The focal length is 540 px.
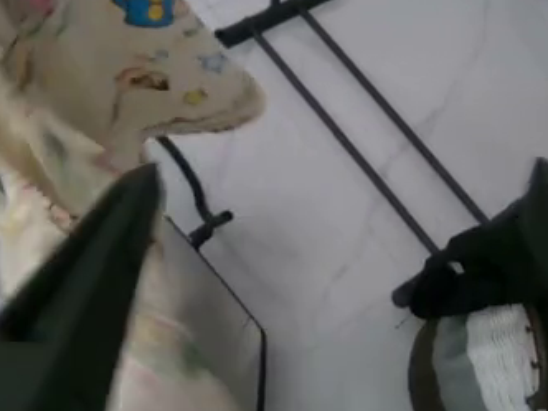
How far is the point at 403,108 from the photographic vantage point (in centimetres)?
125.7

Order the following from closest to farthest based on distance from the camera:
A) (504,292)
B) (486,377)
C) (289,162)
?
1. (504,292)
2. (486,377)
3. (289,162)

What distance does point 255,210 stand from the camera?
112.5 centimetres

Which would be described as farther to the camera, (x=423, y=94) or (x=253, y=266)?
(x=423, y=94)

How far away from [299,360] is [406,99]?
2.158 ft

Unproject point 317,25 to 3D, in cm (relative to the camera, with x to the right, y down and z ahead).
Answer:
(10.9, -44.6, 130.9)

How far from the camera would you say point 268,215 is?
44.19 inches

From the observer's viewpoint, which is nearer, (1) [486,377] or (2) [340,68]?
(1) [486,377]

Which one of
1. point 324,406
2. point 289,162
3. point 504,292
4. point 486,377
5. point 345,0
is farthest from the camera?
point 345,0

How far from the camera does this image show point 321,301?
3.507 ft

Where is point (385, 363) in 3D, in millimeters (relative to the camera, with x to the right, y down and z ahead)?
(217, 306, 1033)

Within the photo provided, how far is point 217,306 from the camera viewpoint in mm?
792

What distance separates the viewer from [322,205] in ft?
3.750

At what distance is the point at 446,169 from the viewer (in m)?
1.207

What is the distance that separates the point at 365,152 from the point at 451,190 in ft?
0.692

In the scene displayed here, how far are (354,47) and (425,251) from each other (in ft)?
1.764

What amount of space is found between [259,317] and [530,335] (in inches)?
21.56

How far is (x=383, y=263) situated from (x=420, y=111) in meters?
0.395

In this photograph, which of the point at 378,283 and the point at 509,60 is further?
the point at 509,60

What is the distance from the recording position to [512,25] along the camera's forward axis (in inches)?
54.63

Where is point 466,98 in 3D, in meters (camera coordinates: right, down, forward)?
(0.474, -0.265, 1.286)

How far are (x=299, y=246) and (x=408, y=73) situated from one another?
531mm

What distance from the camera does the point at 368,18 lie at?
1346 mm
